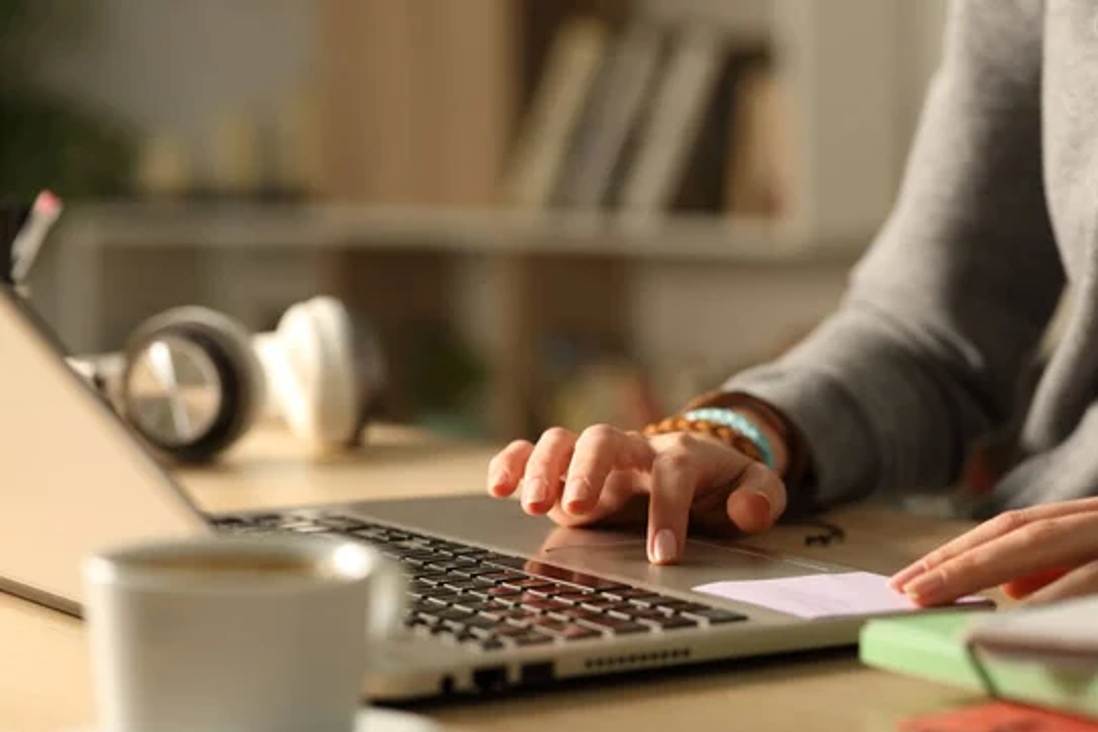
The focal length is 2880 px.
In camera coordinates, the white coffee mug seen at x=236, y=653 has a depth of 0.86 m.
In camera coordinates, the laptop keyboard seen at x=501, y=589 has a depth of 1.07 m.
In camera coordinates, the headphone ear cup seen at x=221, y=380 has a depth of 1.54 m.
In camera coordinates, the white sticky note seen at x=817, y=595 has a depth of 1.08 m.
In camera coordinates, the surface at x=886, y=394 has a depth of 1.43 m.
